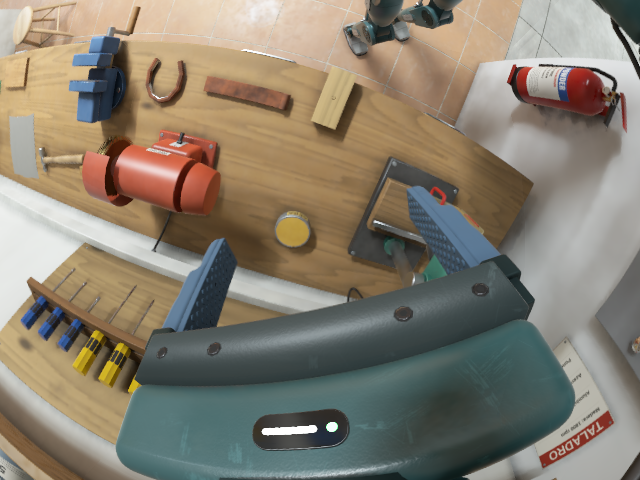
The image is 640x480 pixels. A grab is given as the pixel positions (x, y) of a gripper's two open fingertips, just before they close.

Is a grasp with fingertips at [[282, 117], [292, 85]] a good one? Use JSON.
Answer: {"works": false, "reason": "off_balance"}

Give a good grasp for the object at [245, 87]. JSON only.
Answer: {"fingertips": [[241, 104], [248, 79]]}

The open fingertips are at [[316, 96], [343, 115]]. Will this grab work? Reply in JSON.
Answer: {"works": true}

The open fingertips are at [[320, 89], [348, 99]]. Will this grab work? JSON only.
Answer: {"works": true}

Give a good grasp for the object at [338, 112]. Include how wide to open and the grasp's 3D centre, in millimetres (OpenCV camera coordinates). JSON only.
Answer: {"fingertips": [[317, 91], [348, 103]], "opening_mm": 80, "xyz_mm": [31, -335, 552]}

